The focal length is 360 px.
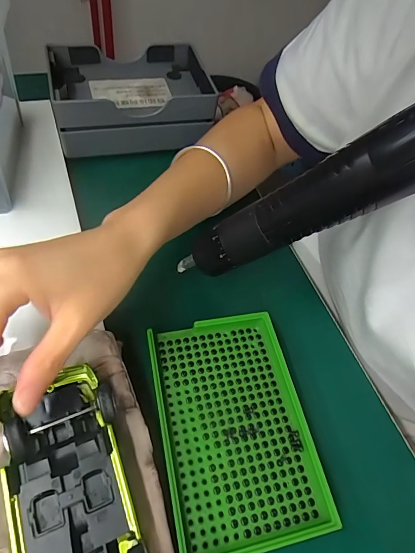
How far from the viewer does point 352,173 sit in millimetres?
187

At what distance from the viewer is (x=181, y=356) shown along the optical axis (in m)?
0.256

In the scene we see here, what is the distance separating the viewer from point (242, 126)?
31.3 cm

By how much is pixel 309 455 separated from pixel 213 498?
0.065m

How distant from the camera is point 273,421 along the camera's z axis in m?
0.238

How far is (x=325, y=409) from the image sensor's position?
0.904 feet

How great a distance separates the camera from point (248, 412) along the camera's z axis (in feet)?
0.786

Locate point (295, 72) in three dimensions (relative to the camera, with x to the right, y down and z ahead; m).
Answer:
(0.064, -0.149, 0.265)

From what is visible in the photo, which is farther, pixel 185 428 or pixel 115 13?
pixel 115 13

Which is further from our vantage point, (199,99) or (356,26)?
(199,99)

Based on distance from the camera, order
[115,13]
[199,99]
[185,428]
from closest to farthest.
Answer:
[185,428]
[199,99]
[115,13]

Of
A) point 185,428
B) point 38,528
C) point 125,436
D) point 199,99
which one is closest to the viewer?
point 38,528

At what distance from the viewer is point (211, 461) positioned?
221 millimetres

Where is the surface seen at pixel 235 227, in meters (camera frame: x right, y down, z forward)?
(0.019, -0.032, 0.239)

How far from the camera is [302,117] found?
0.279 metres

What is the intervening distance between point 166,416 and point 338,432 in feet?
0.421

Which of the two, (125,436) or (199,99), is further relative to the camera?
(199,99)

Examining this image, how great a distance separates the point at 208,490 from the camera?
212 millimetres

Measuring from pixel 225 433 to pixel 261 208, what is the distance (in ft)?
0.473

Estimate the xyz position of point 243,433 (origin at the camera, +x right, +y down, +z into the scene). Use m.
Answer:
(0.023, 0.100, 0.232)

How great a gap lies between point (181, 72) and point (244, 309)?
0.923 ft

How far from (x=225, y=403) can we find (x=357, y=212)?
14.5cm

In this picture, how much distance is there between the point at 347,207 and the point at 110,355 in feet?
0.544
